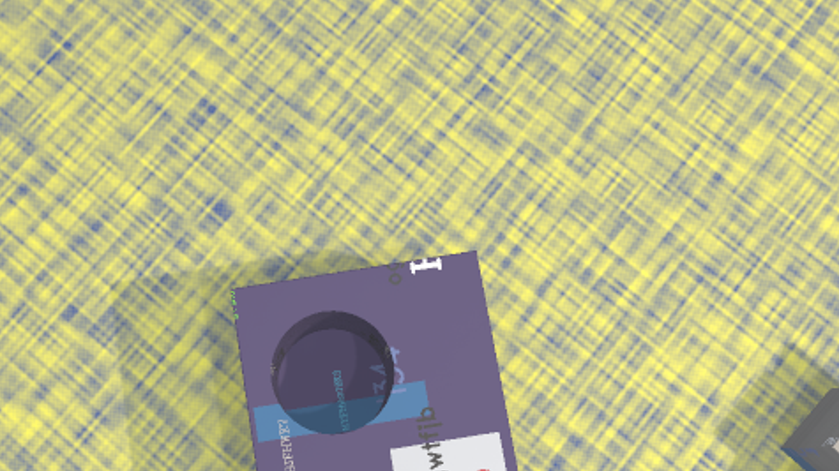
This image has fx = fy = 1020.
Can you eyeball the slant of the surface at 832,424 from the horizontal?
~90 degrees.
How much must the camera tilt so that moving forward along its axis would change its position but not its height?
~77 degrees.
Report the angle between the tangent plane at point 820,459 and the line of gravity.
~0 degrees.
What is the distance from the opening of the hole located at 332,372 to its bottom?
~5.1 cm.
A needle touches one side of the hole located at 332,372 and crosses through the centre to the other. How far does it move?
~4.3 cm.
